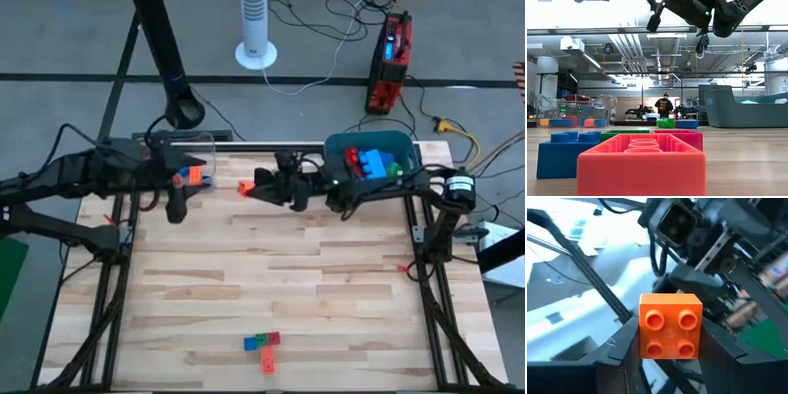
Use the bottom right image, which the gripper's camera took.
1. How far is pixel column 785, row 332 from me, looking through this camera? Roughly is fine. Write numbers in words.
Forty-one centimetres
2. Camera-to-orange four-stud block at column 670, row 327 range? Roughly is fine. Write numbers in words.
Nine centimetres
3. Let me know the depth of pixel column 751, row 351. Roughly is fine. Write numbers in words.
Six centimetres
4. Quick one: depth of pixel column 574, row 213? Roughly is fine. Write numbers in words.
Two hundred centimetres
5. Tell me the distance from the camera to pixel column 538, row 331. Roughly is fine. Write numbers in words.
Three hundred thirty-three centimetres
6. Where along the depth axis is pixel column 783, row 259, counting from the camera? Roughly is fine. Write numbers in words.
One hundred seventy-nine centimetres
